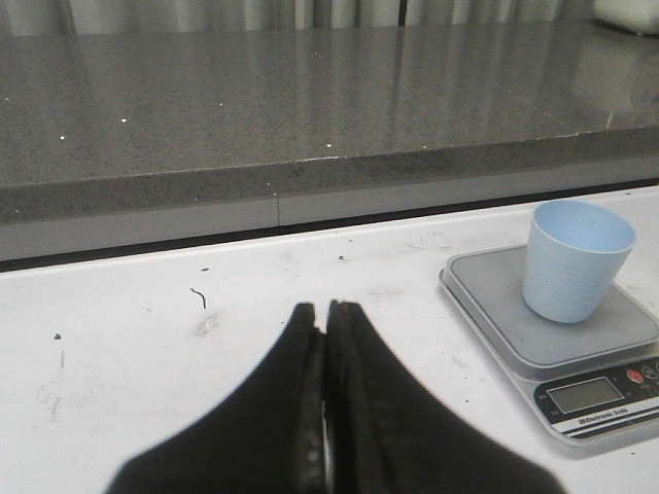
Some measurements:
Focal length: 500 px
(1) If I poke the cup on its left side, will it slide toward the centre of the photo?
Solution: no
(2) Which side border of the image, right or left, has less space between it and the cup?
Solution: right
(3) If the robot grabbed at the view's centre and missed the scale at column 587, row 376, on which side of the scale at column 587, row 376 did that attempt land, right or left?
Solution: left
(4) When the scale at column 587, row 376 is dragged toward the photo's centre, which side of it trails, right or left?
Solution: right
